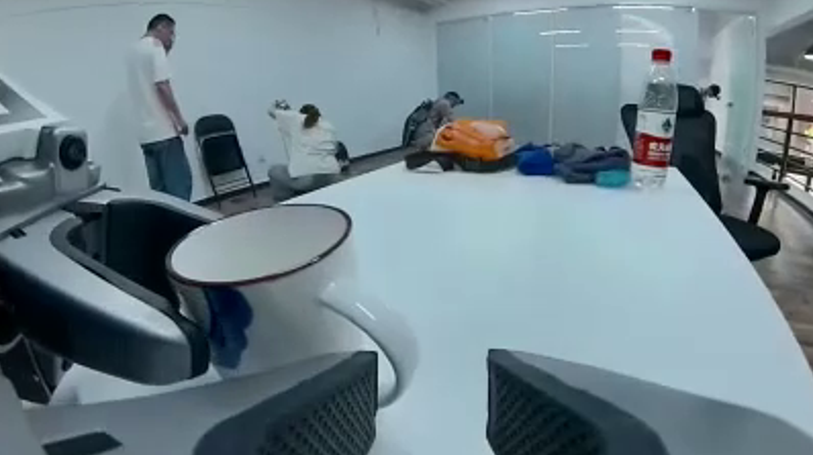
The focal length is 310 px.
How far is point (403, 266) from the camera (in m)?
0.293
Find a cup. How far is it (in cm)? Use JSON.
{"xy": [276, 290], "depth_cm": 9.8}
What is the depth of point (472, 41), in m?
5.014
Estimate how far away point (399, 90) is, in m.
5.000
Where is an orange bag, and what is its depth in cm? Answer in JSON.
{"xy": [476, 139], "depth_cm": 59.5}
